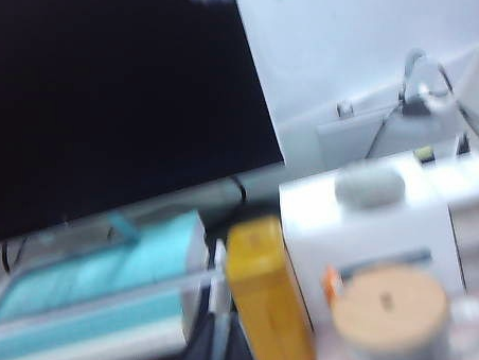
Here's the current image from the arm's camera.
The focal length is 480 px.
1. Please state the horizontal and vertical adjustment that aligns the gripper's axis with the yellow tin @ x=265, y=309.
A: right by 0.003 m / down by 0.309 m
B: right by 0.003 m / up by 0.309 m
A
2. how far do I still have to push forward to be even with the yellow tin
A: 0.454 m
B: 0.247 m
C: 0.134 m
B
